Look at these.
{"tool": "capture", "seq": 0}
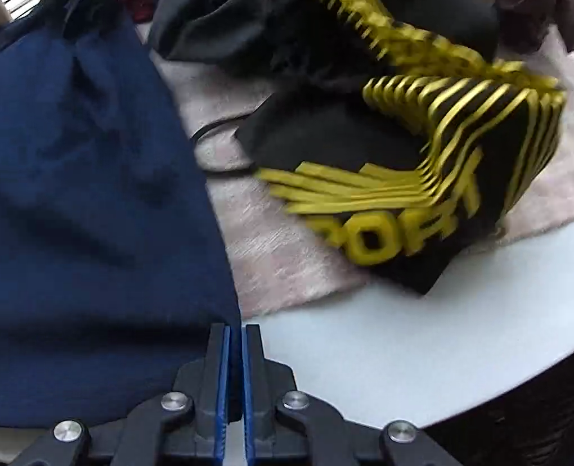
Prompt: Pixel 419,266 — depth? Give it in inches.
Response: 5.0 in.

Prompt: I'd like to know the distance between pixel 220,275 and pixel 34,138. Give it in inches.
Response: 5.3 in.

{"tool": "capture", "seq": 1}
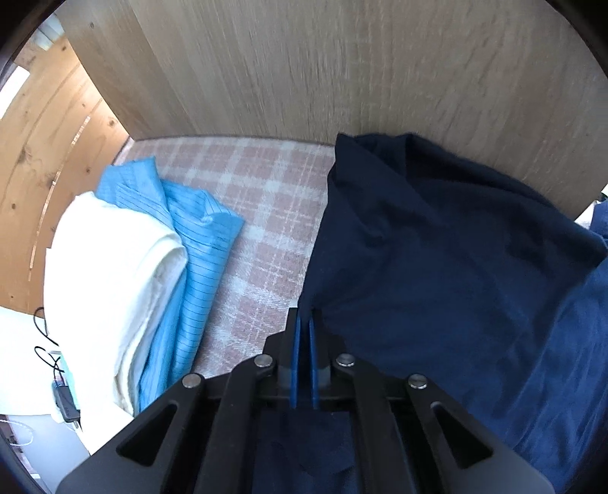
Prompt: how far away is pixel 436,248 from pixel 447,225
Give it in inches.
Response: 0.8 in.

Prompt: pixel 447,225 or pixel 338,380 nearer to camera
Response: Pixel 338,380.

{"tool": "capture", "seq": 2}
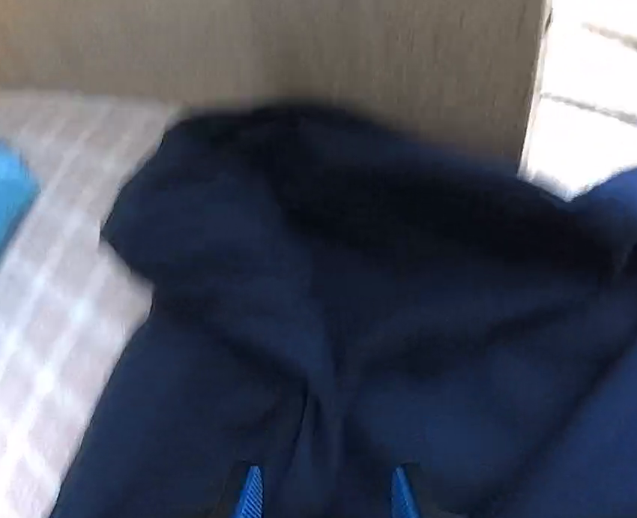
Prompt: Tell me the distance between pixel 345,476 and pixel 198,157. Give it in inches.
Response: 5.1 in.

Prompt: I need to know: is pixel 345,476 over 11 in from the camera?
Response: No.

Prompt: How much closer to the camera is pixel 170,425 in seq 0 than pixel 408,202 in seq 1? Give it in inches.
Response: 3.6 in.

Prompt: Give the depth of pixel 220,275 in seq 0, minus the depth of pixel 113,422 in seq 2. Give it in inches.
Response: -0.9 in.

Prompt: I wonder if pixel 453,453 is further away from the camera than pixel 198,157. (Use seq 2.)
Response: No.

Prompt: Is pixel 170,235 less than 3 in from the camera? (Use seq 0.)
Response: No.

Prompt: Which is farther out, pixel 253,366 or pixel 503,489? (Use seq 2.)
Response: Pixel 253,366.

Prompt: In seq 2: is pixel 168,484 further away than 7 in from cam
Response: No.

